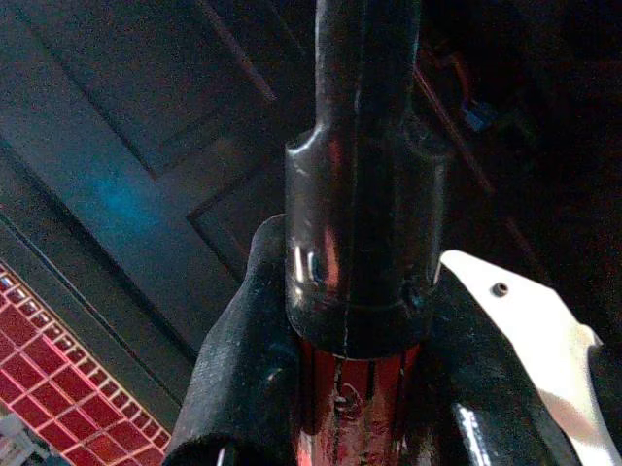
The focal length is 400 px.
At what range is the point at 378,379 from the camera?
0.061 m

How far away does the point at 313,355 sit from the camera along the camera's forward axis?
6.1 centimetres

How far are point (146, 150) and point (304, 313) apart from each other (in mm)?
651

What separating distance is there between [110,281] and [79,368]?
127mm

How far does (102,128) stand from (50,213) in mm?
153

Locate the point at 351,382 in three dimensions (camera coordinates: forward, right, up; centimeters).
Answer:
(6.2, 0.6, -2.4)

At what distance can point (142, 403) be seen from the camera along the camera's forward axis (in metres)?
0.522

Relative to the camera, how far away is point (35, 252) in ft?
1.743

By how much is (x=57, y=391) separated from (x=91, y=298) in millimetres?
124

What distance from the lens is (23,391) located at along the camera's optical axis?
52.8 cm

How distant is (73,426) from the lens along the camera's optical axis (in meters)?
0.526

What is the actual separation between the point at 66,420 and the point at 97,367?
9.0 cm

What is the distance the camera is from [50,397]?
52.2 centimetres

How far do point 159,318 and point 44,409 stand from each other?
180mm

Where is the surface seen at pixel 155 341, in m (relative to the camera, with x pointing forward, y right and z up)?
(0.577, -0.231, -0.160)

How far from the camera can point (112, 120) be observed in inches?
24.71

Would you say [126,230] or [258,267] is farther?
[126,230]

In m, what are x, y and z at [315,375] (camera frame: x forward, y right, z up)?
(0.063, 0.000, -0.023)

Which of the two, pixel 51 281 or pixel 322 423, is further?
pixel 51 281

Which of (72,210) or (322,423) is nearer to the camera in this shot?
(322,423)

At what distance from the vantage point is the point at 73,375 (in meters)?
0.510
